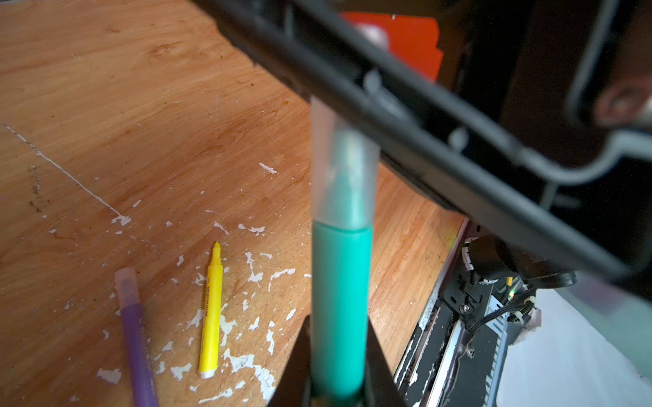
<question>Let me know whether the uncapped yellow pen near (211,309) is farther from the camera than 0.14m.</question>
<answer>Yes.</answer>
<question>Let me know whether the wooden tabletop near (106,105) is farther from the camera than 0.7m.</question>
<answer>No.</answer>
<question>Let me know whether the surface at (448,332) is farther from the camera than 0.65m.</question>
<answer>No.</answer>
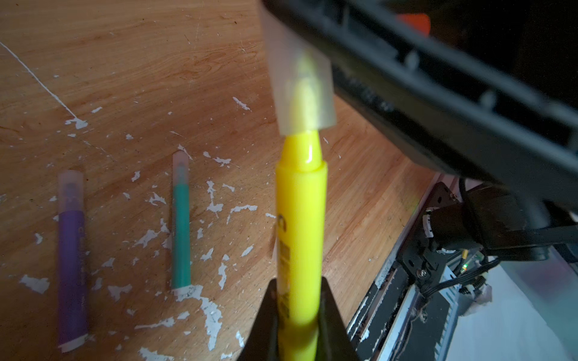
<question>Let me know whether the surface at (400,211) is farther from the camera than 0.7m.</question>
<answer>No.</answer>
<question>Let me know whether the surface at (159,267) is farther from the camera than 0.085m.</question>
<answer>Yes.</answer>
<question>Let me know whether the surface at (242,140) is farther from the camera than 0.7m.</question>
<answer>No.</answer>
